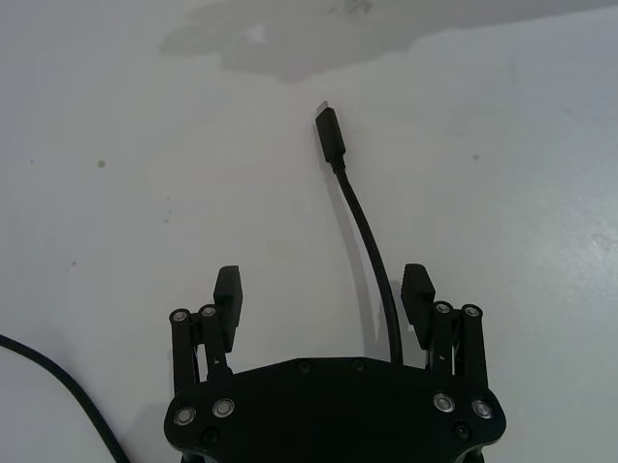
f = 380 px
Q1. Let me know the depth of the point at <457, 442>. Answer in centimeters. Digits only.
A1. 9.1

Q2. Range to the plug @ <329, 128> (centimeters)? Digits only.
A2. 20.8

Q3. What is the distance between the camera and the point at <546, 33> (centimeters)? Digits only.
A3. 19.8

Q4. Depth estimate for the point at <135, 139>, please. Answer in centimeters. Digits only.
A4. 25.3

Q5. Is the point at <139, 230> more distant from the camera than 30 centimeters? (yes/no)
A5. no

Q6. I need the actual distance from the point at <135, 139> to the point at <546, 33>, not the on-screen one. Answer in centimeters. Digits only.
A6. 25.0

